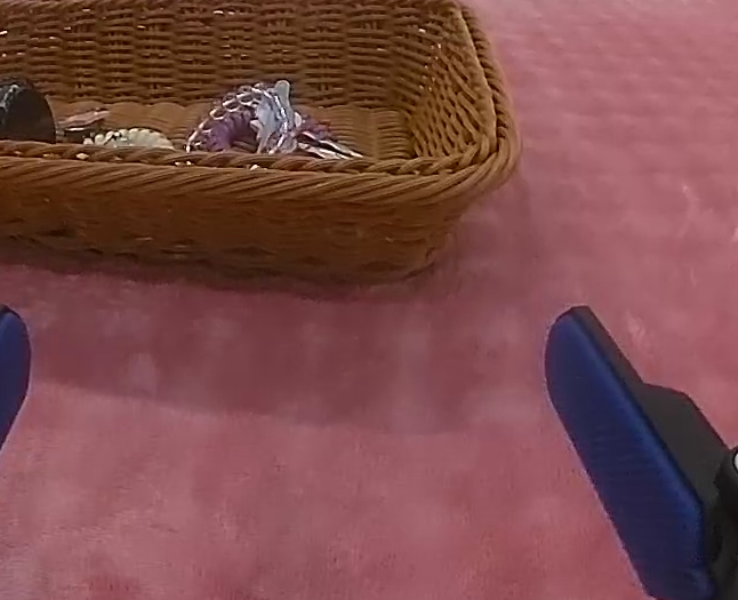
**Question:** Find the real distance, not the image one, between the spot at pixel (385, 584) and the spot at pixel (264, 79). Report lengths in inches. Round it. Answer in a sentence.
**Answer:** A straight line from the spot at pixel (385, 584) to the spot at pixel (264, 79) would be 11 inches long.

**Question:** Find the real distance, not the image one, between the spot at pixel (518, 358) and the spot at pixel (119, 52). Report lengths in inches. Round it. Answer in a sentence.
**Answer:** A straight line from the spot at pixel (518, 358) to the spot at pixel (119, 52) would be 11 inches long.

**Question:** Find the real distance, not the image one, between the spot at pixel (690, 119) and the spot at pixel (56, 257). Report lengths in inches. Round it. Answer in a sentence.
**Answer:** A straight line from the spot at pixel (690, 119) to the spot at pixel (56, 257) would be 14 inches long.

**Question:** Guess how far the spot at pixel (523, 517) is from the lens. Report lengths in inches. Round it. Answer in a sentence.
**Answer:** The range from the camera to the spot at pixel (523, 517) is 7 inches.

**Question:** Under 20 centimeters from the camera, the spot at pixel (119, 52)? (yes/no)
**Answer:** no

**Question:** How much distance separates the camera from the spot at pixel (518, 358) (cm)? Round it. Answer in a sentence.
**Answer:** Relative to the camera, the spot at pixel (518, 358) sits at a depth of 23 centimeters.

